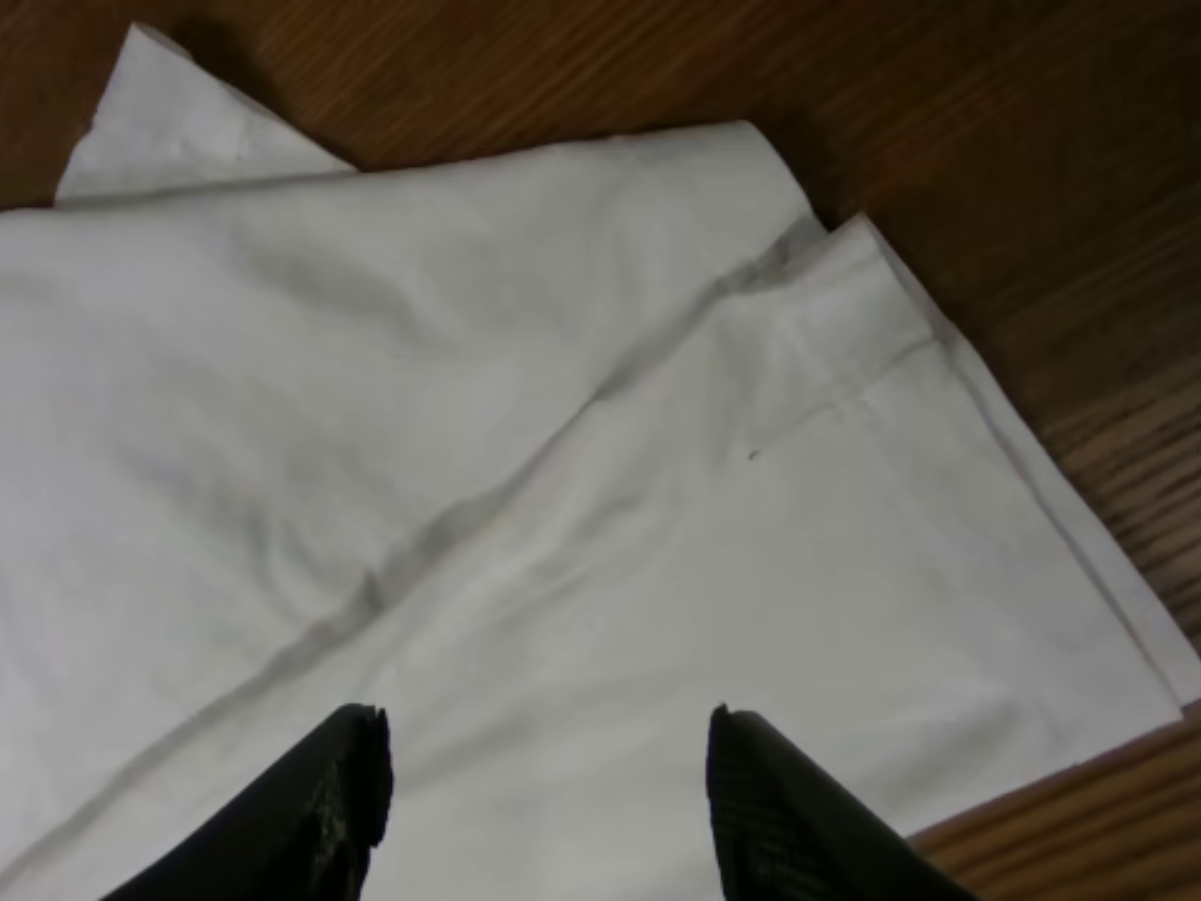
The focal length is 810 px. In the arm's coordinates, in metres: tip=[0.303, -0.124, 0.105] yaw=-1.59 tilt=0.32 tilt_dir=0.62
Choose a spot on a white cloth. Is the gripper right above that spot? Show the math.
White cloth: pixel (509, 446)
Going straight down, the gripper lands at: (639, 508)
Offset right in the image ~ -0.034 m
Offset up in the image ~ 0.014 m
Image right, in the arm's axes = (cos(yaw), sin(yaw)) = (cos(-1.59), sin(-1.59)) = (-0.019, -1.000)
Image up, in the arm's axes = (-sin(yaw), cos(yaw)) = (1.000, -0.019)
Move = offset right * image right + offset up * image up = -0.034 * (-0.019, -1.000) + 0.014 * (1.000, -0.019) = (0.015, 0.034) m
Goal = tip + move = (0.303, -0.124) + (0.015, 0.034) = (0.318, -0.090) m
Length of the move = sqrt(0.015**2 + 0.034**2) = 0.037 m
Lined up (within 0.02 m)? 0.037 >= 0.02, so no
